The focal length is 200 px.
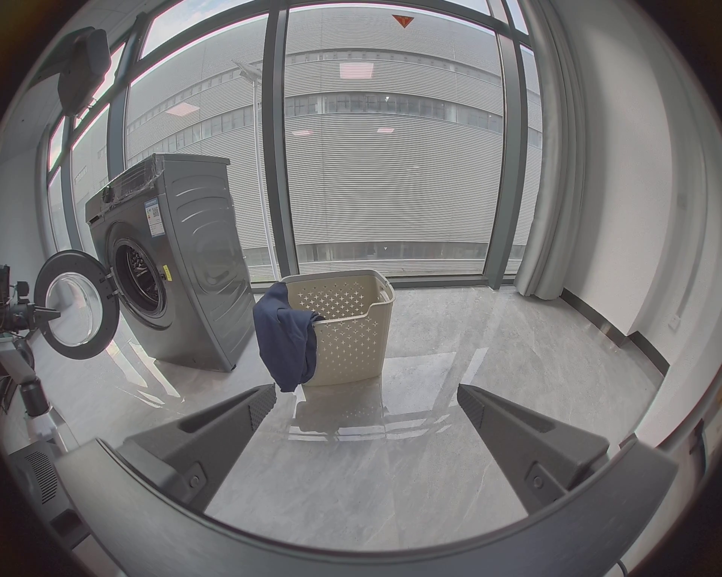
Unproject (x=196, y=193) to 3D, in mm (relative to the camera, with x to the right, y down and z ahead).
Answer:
(-556, -319, 497)

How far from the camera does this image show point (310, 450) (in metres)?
0.465

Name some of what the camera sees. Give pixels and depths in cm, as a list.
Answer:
- basket [349, 331]: 55.9 cm

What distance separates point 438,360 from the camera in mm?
779

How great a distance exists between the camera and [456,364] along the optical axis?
29.59 inches

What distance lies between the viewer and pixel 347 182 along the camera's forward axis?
1087mm

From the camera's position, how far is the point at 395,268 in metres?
1.392

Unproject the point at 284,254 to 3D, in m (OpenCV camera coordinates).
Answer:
(-0.457, -0.201, 1.110)

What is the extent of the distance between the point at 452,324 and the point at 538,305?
2.646ft

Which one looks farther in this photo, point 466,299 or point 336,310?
point 466,299

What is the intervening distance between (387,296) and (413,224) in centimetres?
78.6

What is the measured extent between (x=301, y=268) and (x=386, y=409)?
106.3 cm

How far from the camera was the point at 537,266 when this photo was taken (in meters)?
1.049

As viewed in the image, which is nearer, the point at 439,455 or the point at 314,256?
the point at 439,455

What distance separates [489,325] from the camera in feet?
3.154

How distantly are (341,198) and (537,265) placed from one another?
4.560 feet

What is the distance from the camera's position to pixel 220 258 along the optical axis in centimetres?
66.2

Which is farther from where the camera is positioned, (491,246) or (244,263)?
(491,246)
